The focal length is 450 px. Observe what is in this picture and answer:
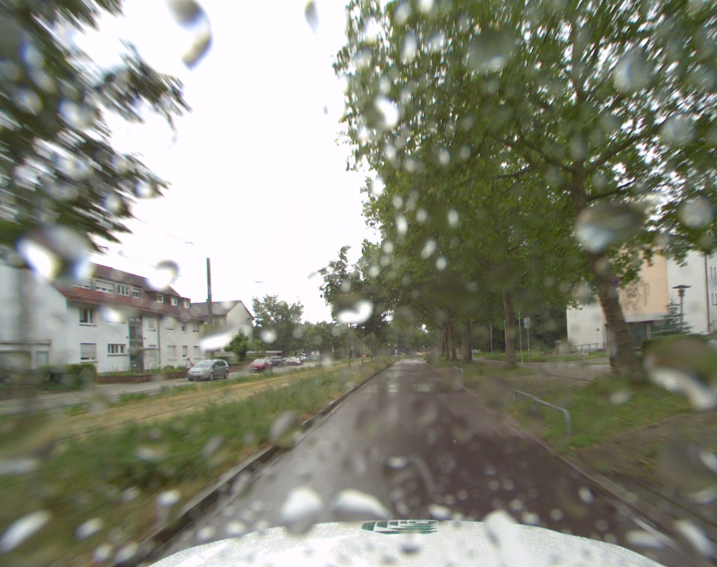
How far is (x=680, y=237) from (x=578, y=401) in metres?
6.48

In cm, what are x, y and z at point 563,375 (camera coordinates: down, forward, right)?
(417, 1975, 941)

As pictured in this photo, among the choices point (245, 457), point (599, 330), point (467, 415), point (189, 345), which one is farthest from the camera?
point (599, 330)

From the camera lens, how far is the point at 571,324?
225 feet

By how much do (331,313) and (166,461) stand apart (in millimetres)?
20610

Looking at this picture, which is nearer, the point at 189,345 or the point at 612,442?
the point at 612,442

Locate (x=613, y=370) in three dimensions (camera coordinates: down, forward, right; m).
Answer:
(2.37, 11.86, 7.09)

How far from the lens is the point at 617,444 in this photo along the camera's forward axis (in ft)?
20.6

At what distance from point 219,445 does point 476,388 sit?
1165cm

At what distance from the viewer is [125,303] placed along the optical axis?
136 feet

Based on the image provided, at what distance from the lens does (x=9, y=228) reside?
3702 mm

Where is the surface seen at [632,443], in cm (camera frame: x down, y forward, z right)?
(236, 627, 412)

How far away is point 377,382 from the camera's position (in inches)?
819

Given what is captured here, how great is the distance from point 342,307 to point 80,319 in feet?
78.8

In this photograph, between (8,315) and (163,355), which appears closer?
(8,315)

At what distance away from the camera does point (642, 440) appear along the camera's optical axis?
637 cm

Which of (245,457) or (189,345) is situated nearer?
(245,457)

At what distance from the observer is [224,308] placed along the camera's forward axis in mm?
79540

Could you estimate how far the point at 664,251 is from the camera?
14.6 meters

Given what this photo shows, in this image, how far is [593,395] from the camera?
10.5 meters

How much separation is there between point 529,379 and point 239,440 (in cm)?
1548

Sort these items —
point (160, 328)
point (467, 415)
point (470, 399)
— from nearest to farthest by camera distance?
point (467, 415)
point (470, 399)
point (160, 328)

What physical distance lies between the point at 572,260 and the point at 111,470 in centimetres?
1897
